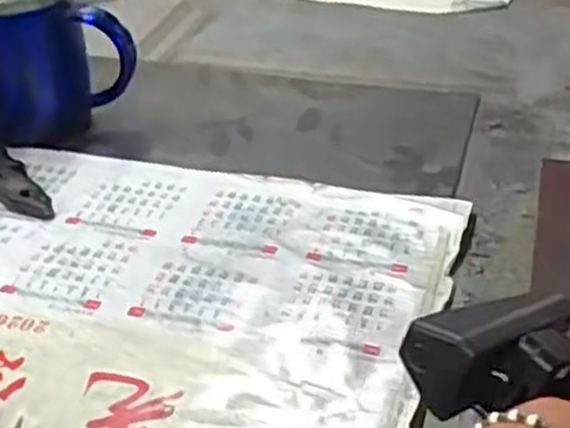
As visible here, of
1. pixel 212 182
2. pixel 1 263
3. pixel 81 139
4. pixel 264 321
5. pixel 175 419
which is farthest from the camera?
pixel 81 139

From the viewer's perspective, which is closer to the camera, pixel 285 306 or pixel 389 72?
pixel 285 306

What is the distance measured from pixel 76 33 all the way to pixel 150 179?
0.113 meters

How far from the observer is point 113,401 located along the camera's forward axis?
1.388ft

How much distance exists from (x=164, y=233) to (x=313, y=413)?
0.586ft

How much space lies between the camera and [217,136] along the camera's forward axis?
632 millimetres

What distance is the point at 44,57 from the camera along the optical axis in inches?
23.76

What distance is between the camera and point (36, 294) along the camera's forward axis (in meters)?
0.497

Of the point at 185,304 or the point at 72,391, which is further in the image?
the point at 185,304

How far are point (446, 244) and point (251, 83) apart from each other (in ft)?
0.907

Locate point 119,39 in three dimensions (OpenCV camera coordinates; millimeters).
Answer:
(-114, -120, 599)

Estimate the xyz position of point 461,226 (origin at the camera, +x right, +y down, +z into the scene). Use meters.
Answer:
(0.109, 0.008, 0.514)

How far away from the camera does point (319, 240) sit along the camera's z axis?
52.0 cm

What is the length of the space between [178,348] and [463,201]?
206mm

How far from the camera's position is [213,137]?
0.631 metres

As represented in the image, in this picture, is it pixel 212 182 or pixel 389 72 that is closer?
pixel 212 182

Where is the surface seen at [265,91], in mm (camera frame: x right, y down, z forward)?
(-16, -100, 698)

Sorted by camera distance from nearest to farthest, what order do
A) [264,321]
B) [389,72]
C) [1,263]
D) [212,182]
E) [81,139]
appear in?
1. [264,321]
2. [1,263]
3. [212,182]
4. [81,139]
5. [389,72]

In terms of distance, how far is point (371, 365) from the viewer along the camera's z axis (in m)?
0.427

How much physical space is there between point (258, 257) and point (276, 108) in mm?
185

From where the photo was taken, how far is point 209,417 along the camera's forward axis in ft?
1.345

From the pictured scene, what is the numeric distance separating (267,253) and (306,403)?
12.4cm

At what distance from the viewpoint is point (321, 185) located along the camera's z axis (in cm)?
55.7
